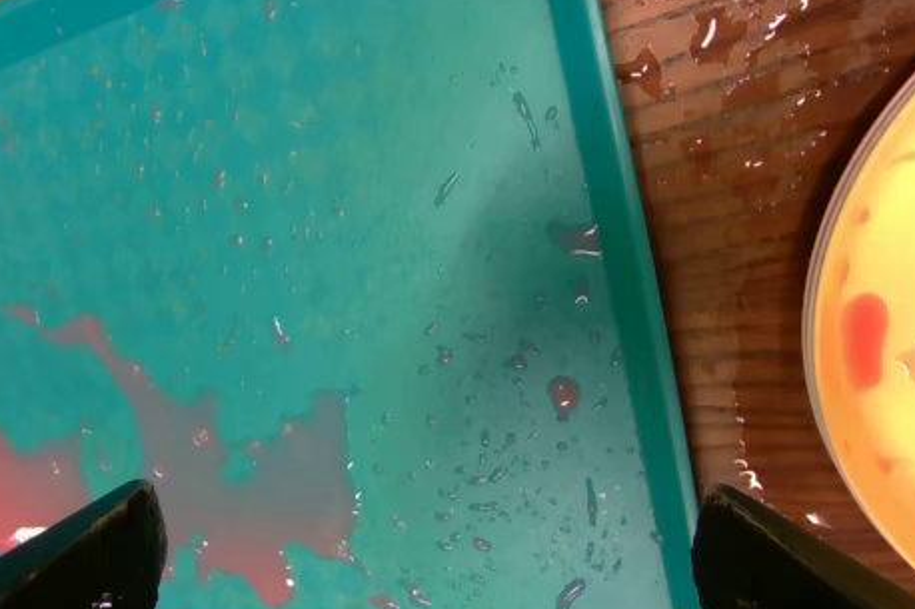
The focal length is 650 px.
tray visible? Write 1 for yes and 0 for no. 1
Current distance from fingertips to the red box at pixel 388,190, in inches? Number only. not in this picture
